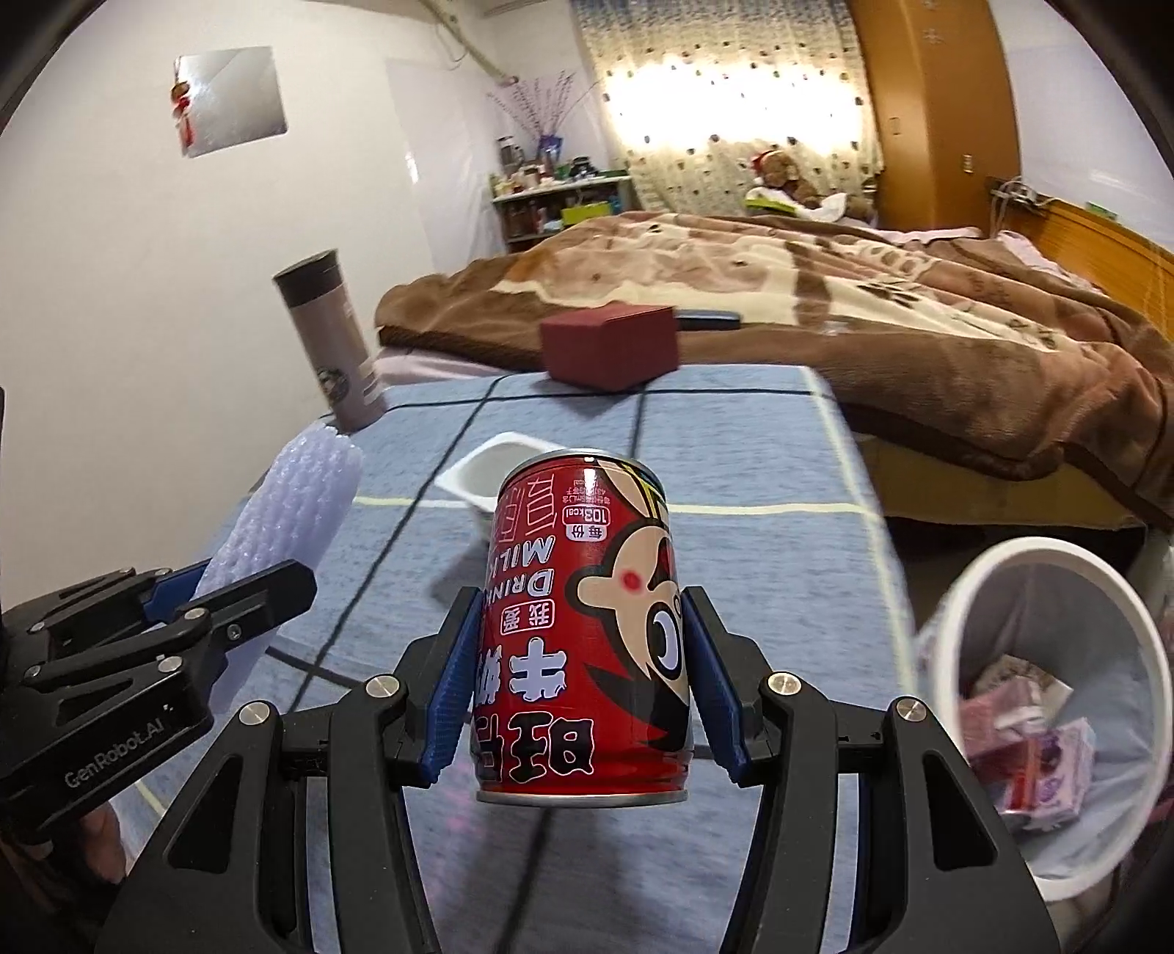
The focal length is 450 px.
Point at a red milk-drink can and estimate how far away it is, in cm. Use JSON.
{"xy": [584, 624], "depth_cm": 8.9}
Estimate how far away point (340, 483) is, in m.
0.142
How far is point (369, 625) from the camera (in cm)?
24.7
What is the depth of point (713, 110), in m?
1.721
